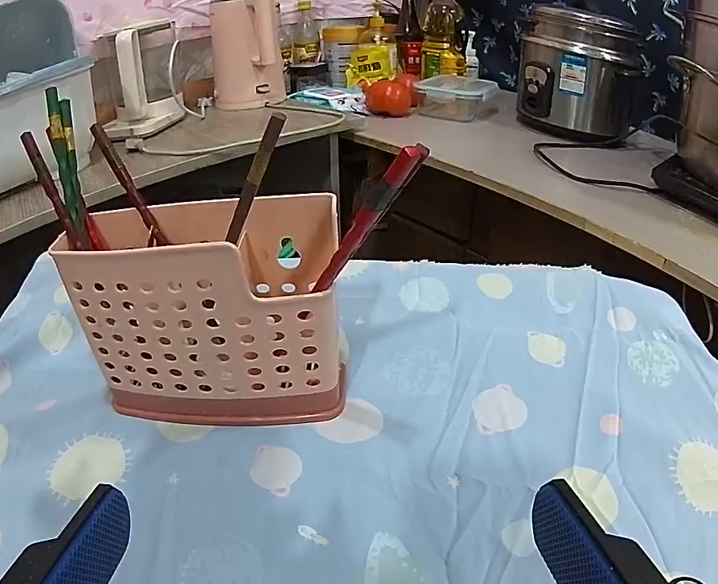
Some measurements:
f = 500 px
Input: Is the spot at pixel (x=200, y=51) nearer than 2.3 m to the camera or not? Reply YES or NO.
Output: YES
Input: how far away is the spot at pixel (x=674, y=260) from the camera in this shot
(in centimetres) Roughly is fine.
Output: Approx. 51 cm
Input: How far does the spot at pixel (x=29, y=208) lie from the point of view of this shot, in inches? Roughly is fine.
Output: Approx. 23 in
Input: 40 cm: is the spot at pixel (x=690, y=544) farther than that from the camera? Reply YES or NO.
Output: NO
